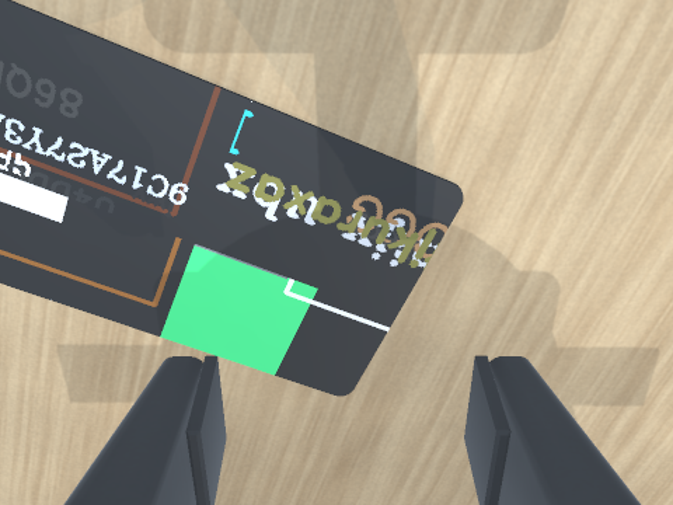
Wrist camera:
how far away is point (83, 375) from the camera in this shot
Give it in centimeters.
Roughly 14.5 centimeters.
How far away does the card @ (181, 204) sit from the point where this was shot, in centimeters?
Somewhere near 12.3 centimeters.
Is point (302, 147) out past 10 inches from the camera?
no
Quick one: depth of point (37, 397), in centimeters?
I'd say 14.8 centimeters.
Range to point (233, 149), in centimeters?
11.8 centimeters or so.
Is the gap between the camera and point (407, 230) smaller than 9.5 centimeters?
no
